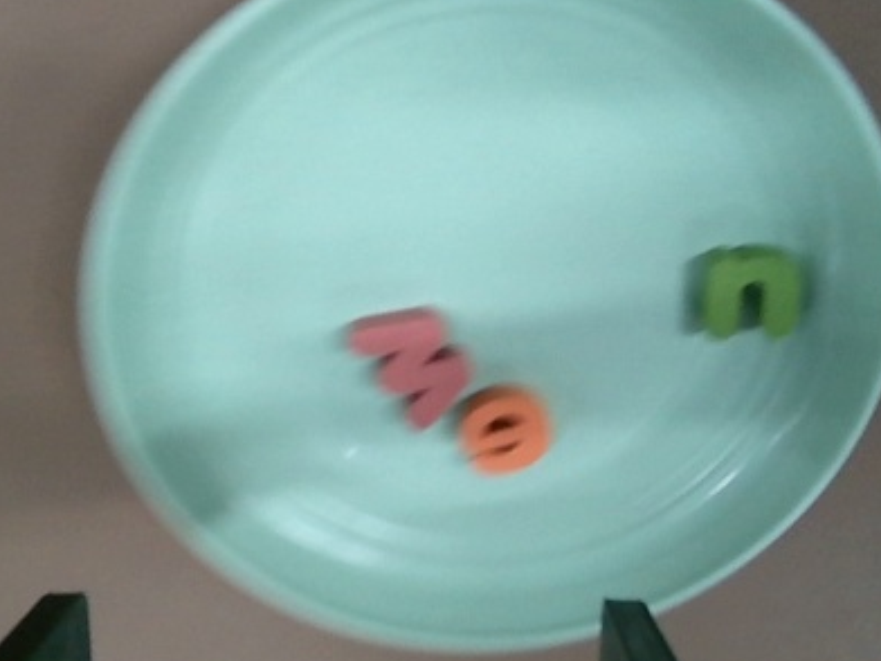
How far is the green plate near (502, 124) laterally from where the fingertips are? Answer: Right by 3.4 centimetres.
Report the green plate near (502, 124)'s offset above or below the gripper's aim line in the end effector's frame. Answer: Up by 9.7 centimetres.
Project the fingertip-to-green plate near (502, 124) vector onto the approach axis: how long is it? Answer: 5.9 centimetres.
